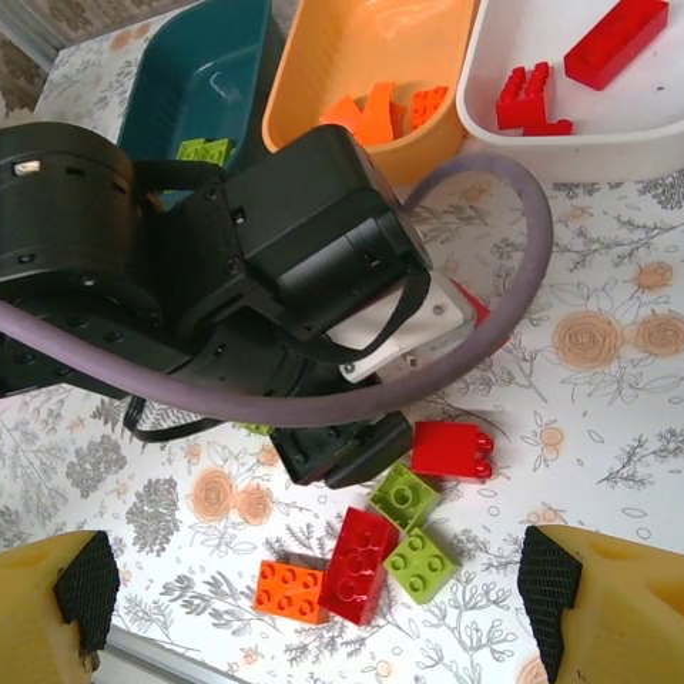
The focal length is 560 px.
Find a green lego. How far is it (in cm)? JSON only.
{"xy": [416, 563], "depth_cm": 33.0}
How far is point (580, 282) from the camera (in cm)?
36.1
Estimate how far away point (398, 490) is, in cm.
35.0
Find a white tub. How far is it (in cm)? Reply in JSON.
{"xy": [664, 107], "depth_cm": 37.2}
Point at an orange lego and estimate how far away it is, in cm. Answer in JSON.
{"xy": [287, 587], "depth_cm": 36.1}
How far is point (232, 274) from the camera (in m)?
0.187
